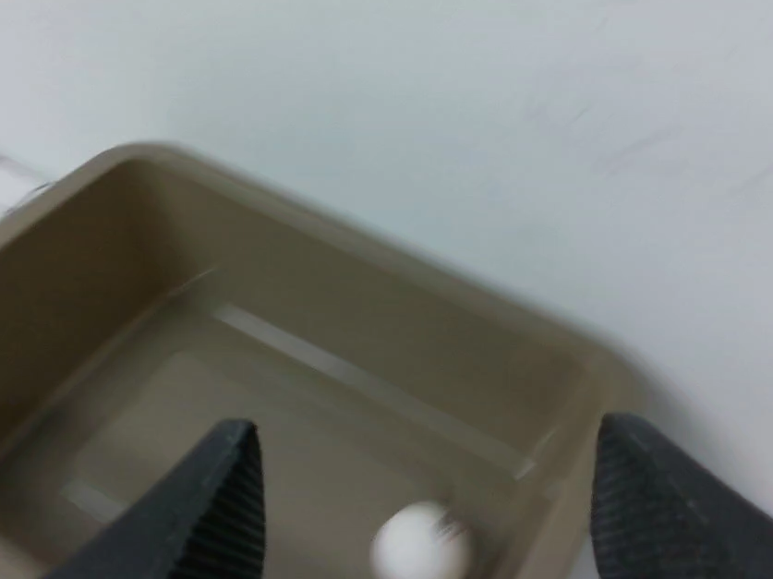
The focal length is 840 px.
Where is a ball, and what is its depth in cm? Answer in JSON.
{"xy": [423, 538], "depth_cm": 37.2}
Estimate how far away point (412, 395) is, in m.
0.444
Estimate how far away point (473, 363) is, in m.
0.419
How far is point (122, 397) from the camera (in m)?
0.444
